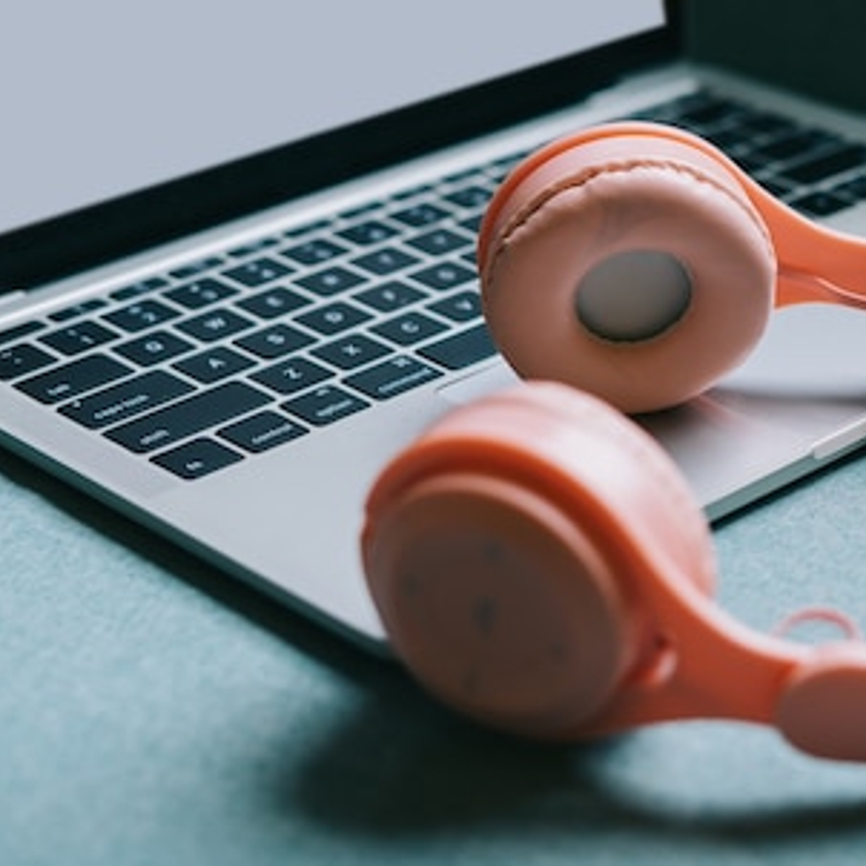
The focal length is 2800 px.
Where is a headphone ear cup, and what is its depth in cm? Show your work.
Position in the image: (529, 557)
Opposite edges: (463, 709), (595, 400)
Size in pixels = sqrt((595 - 463)**2 + (709 - 400)**2) = 336 px
Real size ~ 6.5 cm
Distance = focal length * real size / size in pixels = 2800 * 6.5 / 336 = 54.2 cm
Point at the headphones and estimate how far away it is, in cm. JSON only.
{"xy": [620, 537], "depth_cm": 53.0}
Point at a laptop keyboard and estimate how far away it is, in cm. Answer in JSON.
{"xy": [339, 308], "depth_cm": 72.5}
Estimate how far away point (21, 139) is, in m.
0.711
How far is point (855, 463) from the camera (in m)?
0.673
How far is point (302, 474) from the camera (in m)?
0.640
